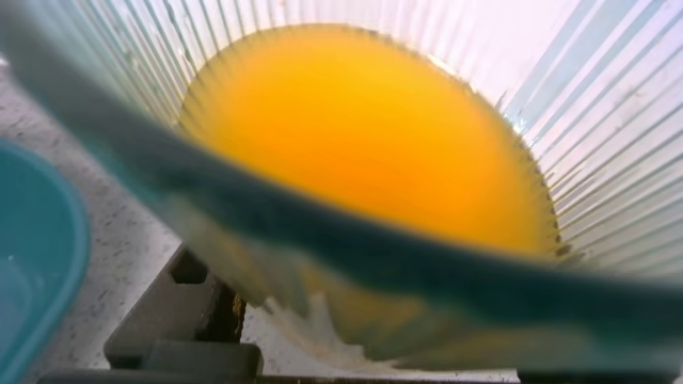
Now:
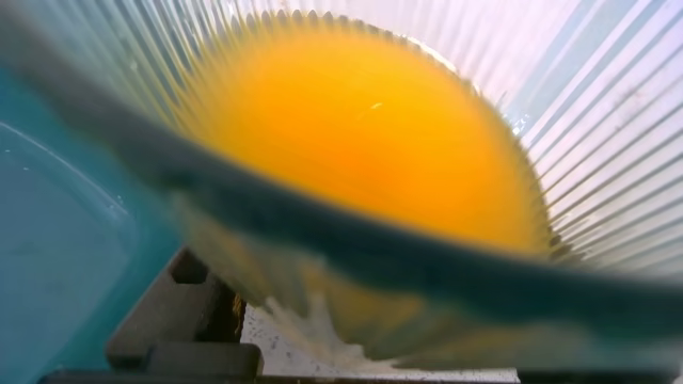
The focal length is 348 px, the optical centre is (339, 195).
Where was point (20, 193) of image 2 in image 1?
out of view
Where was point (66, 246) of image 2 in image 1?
out of view
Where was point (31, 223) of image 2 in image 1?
out of view
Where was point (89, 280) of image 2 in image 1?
out of view
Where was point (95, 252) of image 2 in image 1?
out of view
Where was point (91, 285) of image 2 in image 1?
out of view
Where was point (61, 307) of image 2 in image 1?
out of view
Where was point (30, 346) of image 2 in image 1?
out of view
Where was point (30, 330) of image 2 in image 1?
out of view
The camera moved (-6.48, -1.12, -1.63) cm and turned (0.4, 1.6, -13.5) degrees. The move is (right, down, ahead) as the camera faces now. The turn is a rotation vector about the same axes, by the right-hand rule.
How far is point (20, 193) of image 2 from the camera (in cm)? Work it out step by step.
In image 1: out of view, so can't triangulate
Depth ≈ 18.5 cm
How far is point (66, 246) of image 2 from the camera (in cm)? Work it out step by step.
In image 1: out of view, so can't triangulate
Depth ≈ 18.5 cm
